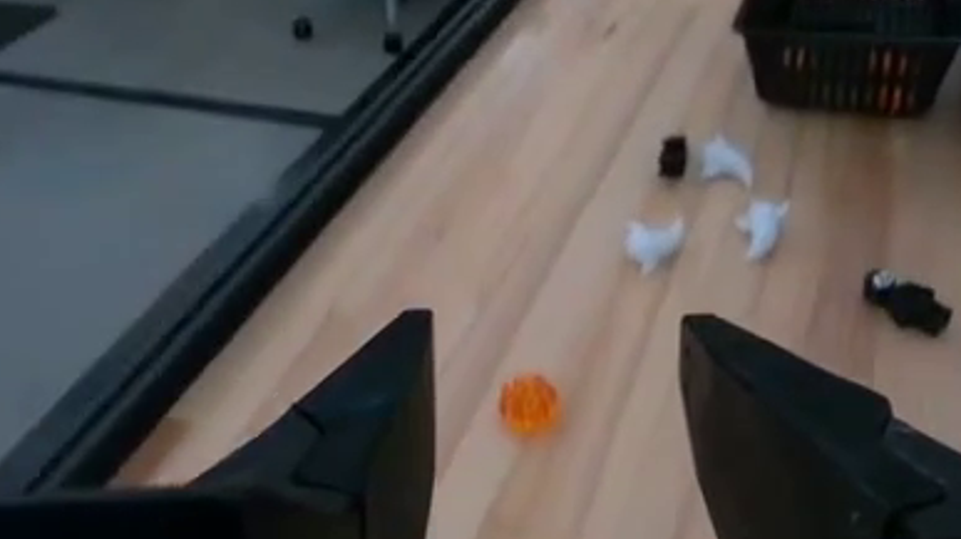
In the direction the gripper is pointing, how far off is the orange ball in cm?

Around 17.4cm.

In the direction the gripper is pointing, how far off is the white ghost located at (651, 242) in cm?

Around 24.7cm.

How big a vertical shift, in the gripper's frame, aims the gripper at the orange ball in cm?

11.8cm down.

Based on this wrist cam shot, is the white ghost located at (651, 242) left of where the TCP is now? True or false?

False.

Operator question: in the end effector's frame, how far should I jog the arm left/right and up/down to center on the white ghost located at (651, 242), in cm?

4.9cm right / 8.2cm down.

